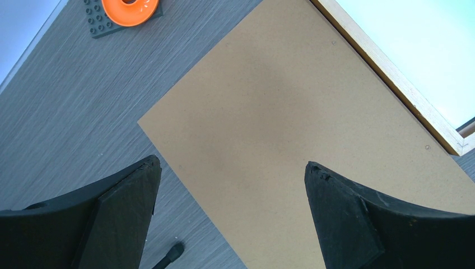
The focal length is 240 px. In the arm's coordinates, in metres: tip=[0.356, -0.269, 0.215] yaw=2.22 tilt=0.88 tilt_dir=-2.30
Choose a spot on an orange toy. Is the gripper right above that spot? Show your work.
Orange toy: pixel (127, 14)
Where the gripper would land: (267, 146)
Gap right in the picture: about -0.201 m
Gap up in the picture: about 0.194 m
Picture right, in the arm's axes = (cos(yaw), sin(yaw)) = (cos(2.22), sin(2.22)) = (-0.605, 0.797)
Picture up, in the arm's axes = (-sin(yaw), cos(yaw)) = (-0.797, -0.605)
Move = gap right * picture right + gap up * picture up = -0.201 * (-0.605, 0.797) + 0.194 * (-0.797, -0.605) = (-0.033, -0.278) m
Goal = tip + move = (0.356, -0.269) + (-0.033, -0.278) = (0.323, -0.547) m
Length of the move = sqrt((-0.033)^2 + (-0.278)^2) = 0.280 m
Lined up (within 0.02 m)? 0.280 >= 0.02, so no
